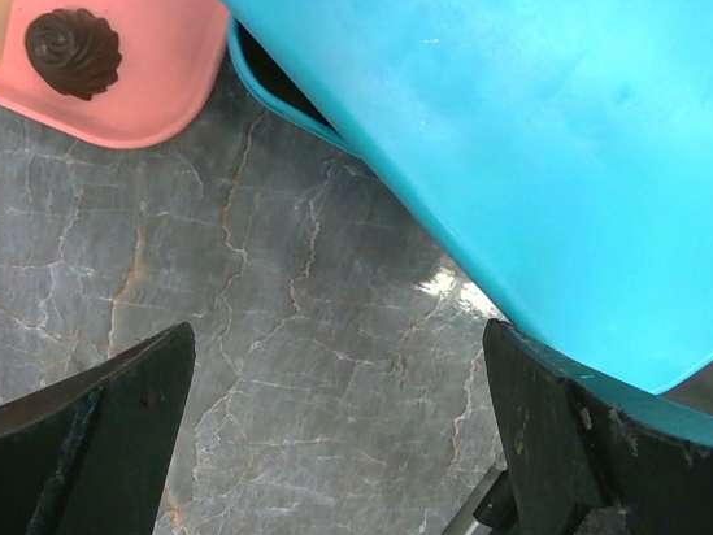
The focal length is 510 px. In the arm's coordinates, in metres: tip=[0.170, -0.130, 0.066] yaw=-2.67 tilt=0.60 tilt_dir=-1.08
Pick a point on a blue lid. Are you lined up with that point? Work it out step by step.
Blue lid: pixel (551, 105)
Spot straight below the gripper: (341, 275)
Offset right in the picture: about 0.050 m
Offset up in the picture: about 0.063 m
Picture right, in the arm's axes = (cos(yaw), sin(yaw)) = (cos(-2.67), sin(-2.67)) = (-0.891, -0.454)
Picture up, in the arm's axes = (-sin(yaw), cos(yaw)) = (0.454, -0.891)
Move = offset right * picture right + offset up * picture up = 0.050 * (-0.891, -0.454) + 0.063 * (0.454, -0.891) = (-0.016, -0.079) m
Target = tip + move = (0.170, -0.130) + (-0.016, -0.079) = (0.154, -0.209) m
Length of the move = sqrt((-0.016)^2 + (-0.079)^2) = 0.081 m
Lined up (within 0.02 m)? 0.081 >= 0.02, so no
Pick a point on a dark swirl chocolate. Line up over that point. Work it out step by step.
Dark swirl chocolate: pixel (72, 46)
Spot straight below the gripper: (341, 275)
Offset right in the picture: about -0.084 m
Offset up in the picture: about 0.083 m
Picture right, in the arm's axes = (cos(yaw), sin(yaw)) = (cos(-2.67), sin(-2.67)) = (-0.891, -0.454)
Picture up, in the arm's axes = (-sin(yaw), cos(yaw)) = (0.454, -0.891)
Move = offset right * picture right + offset up * picture up = -0.084 * (-0.891, -0.454) + 0.083 * (0.454, -0.891) = (0.113, -0.036) m
Target = tip + move = (0.170, -0.130) + (0.113, -0.036) = (0.283, -0.166) m
Length of the move = sqrt(0.113^2 + (-0.036)^2) = 0.119 m
Already lined up (within 0.02 m)? 0.119 >= 0.02, so no
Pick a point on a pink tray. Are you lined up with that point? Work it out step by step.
Pink tray: pixel (168, 17)
Spot straight below the gripper: (341, 275)
Offset right in the picture: about -0.058 m
Offset up in the picture: about 0.095 m
Picture right, in the arm's axes = (cos(yaw), sin(yaw)) = (cos(-2.67), sin(-2.67)) = (-0.891, -0.454)
Picture up, in the arm's axes = (-sin(yaw), cos(yaw)) = (0.454, -0.891)
Move = offset right * picture right + offset up * picture up = -0.058 * (-0.891, -0.454) + 0.095 * (0.454, -0.891) = (0.095, -0.058) m
Target = tip + move = (0.170, -0.130) + (0.095, -0.058) = (0.265, -0.188) m
Length of the move = sqrt(0.095^2 + (-0.058)^2) = 0.111 m
Lined up (within 0.02 m)? 0.111 >= 0.02, so no
